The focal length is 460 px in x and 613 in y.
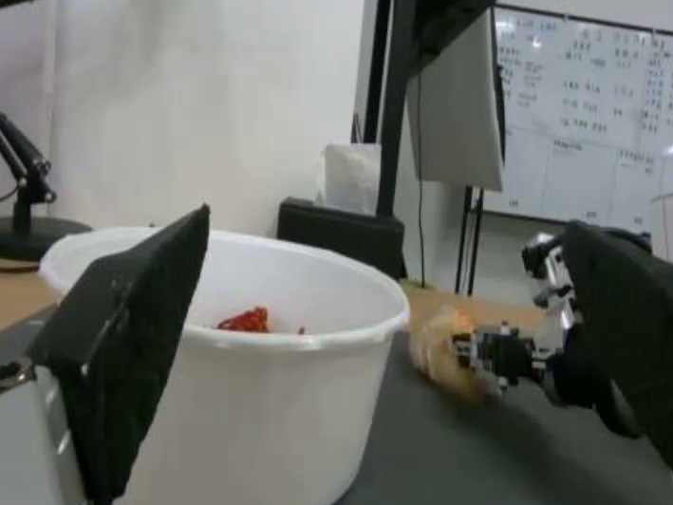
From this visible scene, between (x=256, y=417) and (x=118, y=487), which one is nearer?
(x=118, y=487)

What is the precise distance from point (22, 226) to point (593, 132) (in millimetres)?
3033

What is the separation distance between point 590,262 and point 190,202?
81.1cm

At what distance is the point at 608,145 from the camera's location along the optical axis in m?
2.83

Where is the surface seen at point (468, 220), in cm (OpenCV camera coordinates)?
(83.6, -15.5, 288.0)

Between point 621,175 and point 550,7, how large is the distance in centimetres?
93.9

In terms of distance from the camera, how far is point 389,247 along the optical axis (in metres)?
0.73

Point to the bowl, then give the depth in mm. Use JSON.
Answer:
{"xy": [273, 387], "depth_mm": 227}

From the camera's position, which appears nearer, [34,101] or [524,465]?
[524,465]

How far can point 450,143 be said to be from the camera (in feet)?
6.45

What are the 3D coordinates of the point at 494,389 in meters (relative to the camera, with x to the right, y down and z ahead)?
(0.150, 0.097, 0.436)

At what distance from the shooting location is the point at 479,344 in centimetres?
41.2

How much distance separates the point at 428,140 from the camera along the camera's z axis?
2053 mm

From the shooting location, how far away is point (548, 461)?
1.190ft

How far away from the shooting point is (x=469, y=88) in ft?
5.92

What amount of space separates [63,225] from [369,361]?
63.9 centimetres

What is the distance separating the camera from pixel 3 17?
78.0 cm

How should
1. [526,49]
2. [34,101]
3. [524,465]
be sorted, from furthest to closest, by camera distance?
[526,49], [34,101], [524,465]
